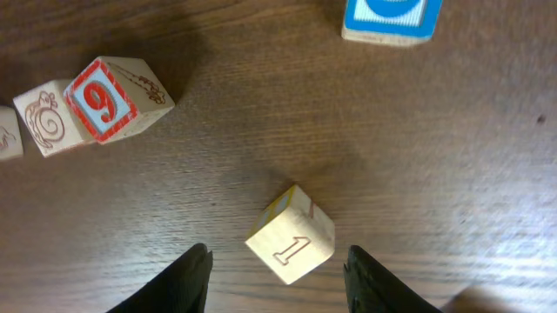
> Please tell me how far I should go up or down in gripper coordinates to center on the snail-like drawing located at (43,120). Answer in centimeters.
3.0 centimeters up
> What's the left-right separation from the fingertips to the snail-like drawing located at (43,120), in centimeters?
11.3 centimeters to the left
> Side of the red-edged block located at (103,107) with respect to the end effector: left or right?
left
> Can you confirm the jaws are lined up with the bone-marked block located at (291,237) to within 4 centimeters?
yes
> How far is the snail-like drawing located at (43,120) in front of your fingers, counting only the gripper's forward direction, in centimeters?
5.8 centimeters
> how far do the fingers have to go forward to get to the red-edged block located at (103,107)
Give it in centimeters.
5.3 centimeters
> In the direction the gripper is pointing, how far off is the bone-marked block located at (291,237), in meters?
0.029 meters
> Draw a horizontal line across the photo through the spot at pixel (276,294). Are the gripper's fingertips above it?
yes
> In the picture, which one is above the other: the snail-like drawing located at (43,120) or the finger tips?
the snail-like drawing located at (43,120)
